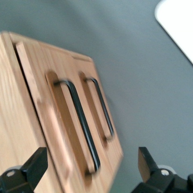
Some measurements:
depth to the top drawer near (56, 132) - 0.24m.
deeper object, the surface at (15, 180) vs the surface at (7, 168) - The surface at (7, 168).
estimated depth of the surface at (2, 161) - 0.25m.
depth at the surface at (186, 53) - 0.42m.
the surface at (68, 160) z-depth - 0.23m.
the surface at (29, 44) camera depth - 0.25m.
the surface at (140, 57) camera distance - 0.46m.
